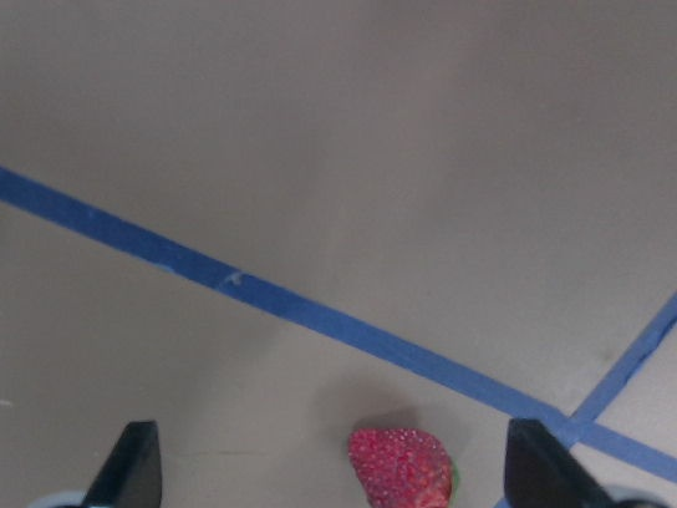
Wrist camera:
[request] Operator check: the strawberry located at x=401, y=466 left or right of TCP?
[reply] right
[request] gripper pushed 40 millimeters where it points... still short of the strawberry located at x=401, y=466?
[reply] no
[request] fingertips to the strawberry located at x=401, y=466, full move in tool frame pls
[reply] right 24 millimeters; down 22 millimeters; forward 26 millimeters
